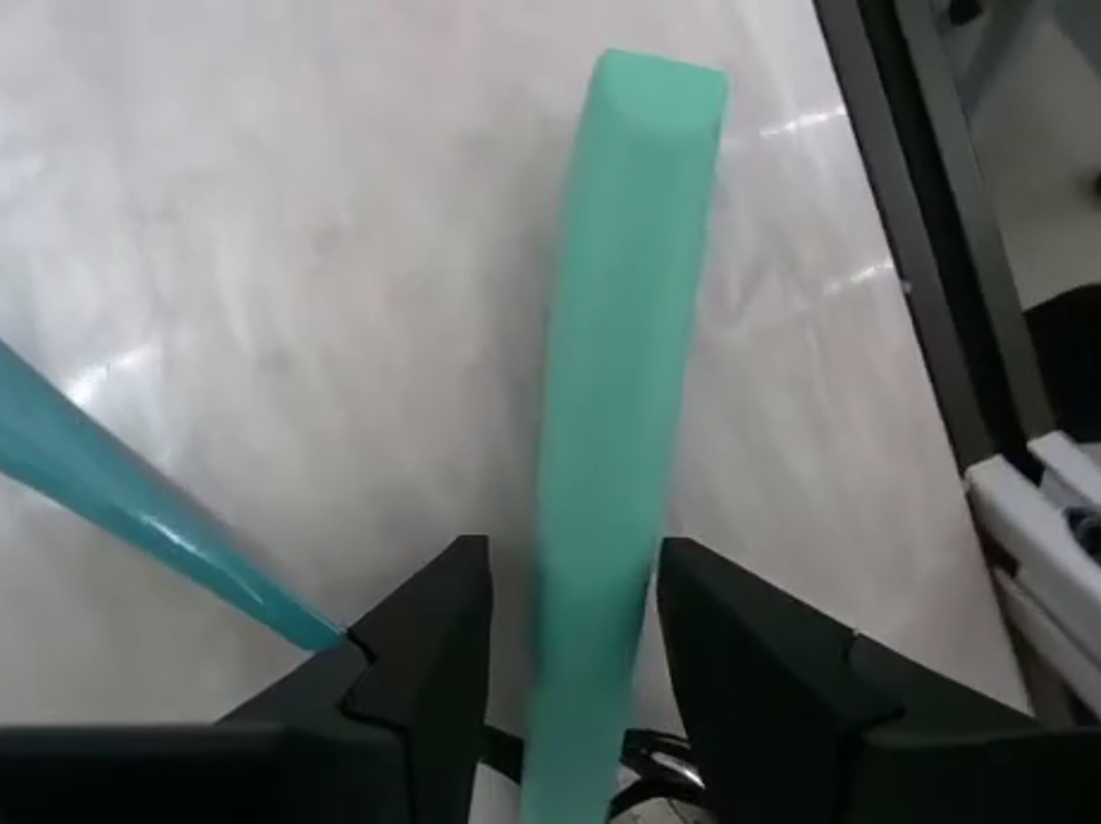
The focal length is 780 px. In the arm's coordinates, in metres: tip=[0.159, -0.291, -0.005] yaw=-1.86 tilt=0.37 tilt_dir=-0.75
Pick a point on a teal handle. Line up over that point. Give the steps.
Teal handle: pixel (612, 359)
Where the gripper would land: (570, 573)
Gap right in the picture ≈ 0.001 m
Gap up in the picture ≈ 0.028 m
Picture right, in the arm's axes = (cos(yaw), sin(yaw)) = (cos(-1.86), sin(-1.86)) = (-0.285, -0.958)
Picture up, in the arm's axes = (-sin(yaw), cos(yaw)) = (0.958, -0.285)
Move = gap right · picture right + gap up · picture up = 0.001 · (-0.285, -0.958) + 0.028 · (0.958, -0.285) = (0.027, -0.009) m
New position = tip + move = (0.159, -0.291) + (0.027, -0.009) = (0.186, -0.300) m
Distance to move = √(0.027² + (-0.009)²) = 0.028 m
Lined up before moving (within 0.02 m)? 0.028 ≥ 0.02, so no
